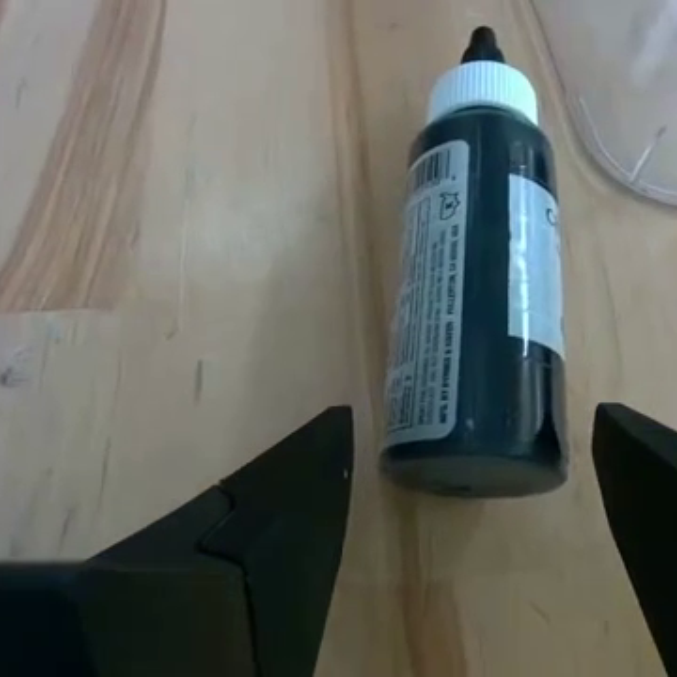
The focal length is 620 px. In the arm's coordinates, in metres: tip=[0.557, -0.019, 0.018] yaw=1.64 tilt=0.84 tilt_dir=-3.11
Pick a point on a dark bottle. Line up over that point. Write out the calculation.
Dark bottle: at (472, 298)
Spot straight below the gripper: (490, 438)
Offset right in the picture ≈ -0.005 m
Offset up in the picture ≈ 0.021 m
Picture right, in the arm's axes = (cos(yaw), sin(yaw)) = (cos(1.64), sin(1.64)) = (-0.069, 0.998)
Picture up, in the arm's axes = (-sin(yaw), cos(yaw)) = (-0.998, -0.069)
Move = offset right × picture right + offset up × picture up = -0.005 × (-0.069, 0.998) + 0.021 × (-0.998, -0.069) = (-0.021, -0.006) m
Goal = tip + move = (0.557, -0.019) + (-0.021, -0.006) = (0.536, -0.025) m
Distance to move = √((-0.021)² + (-0.006)²) = 0.022 m
Already lined up (within 0.02 m)? 0.022 ≥ 0.02, so no
